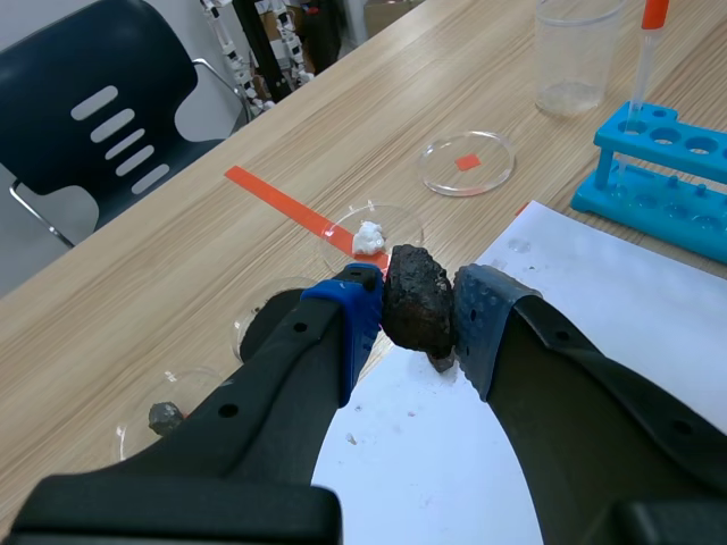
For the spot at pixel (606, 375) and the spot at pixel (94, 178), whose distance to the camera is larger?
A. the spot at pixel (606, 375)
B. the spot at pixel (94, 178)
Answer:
B. the spot at pixel (94, 178)
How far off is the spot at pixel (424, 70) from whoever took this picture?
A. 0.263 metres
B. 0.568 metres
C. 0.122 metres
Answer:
B. 0.568 metres
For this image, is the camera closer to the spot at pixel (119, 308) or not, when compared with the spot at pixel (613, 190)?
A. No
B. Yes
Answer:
A. No
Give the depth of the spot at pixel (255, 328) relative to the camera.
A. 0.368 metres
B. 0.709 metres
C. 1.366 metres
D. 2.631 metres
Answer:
A. 0.368 metres
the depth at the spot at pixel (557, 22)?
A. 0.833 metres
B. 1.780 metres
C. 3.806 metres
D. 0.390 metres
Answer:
D. 0.390 metres
